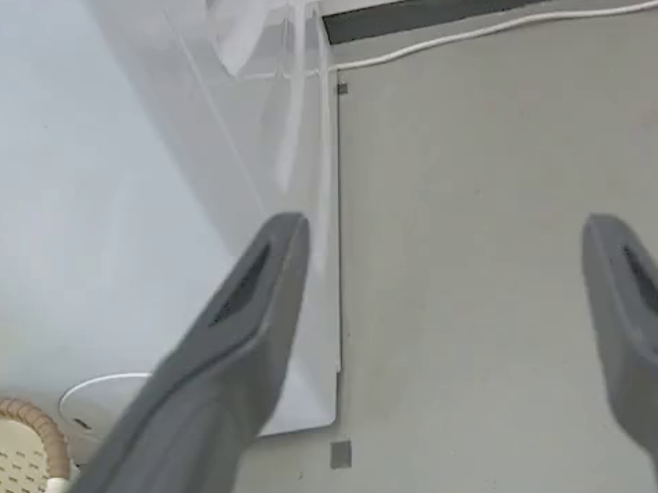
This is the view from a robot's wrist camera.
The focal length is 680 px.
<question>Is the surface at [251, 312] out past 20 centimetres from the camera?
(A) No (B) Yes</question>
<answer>(A)</answer>
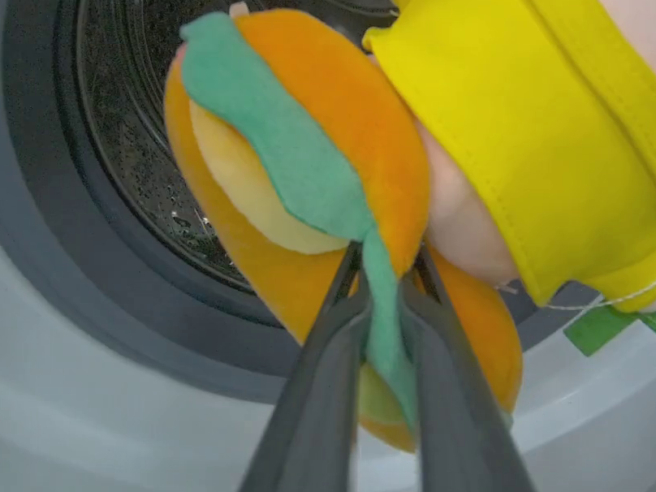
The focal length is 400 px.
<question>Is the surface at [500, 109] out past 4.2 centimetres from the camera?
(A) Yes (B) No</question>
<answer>(A)</answer>
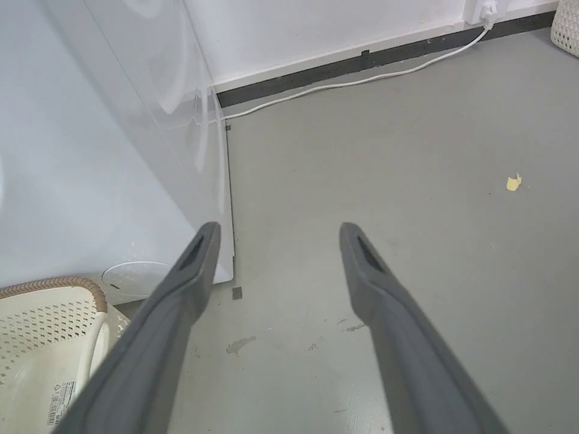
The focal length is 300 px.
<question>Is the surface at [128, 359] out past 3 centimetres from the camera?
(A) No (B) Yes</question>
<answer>(B)</answer>
